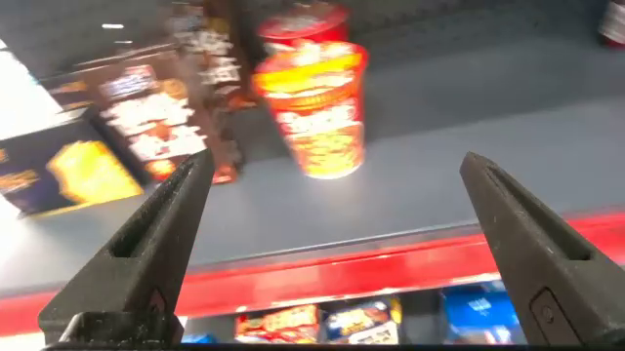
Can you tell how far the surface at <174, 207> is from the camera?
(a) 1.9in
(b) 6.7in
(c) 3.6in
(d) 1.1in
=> c
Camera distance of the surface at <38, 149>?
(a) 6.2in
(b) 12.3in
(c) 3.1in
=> b
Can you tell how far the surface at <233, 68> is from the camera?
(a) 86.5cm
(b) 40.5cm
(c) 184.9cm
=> b
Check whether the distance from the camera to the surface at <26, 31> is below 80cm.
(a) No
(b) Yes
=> b
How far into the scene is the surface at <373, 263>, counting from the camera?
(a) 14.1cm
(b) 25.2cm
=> b
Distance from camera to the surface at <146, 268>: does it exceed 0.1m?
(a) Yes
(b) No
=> b
